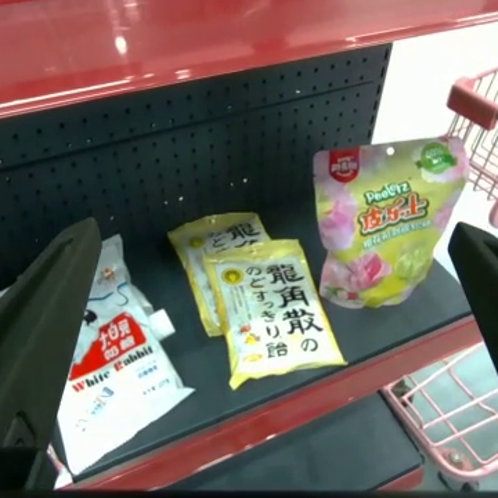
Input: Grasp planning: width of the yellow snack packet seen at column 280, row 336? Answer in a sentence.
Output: It measures about 0.120 m.
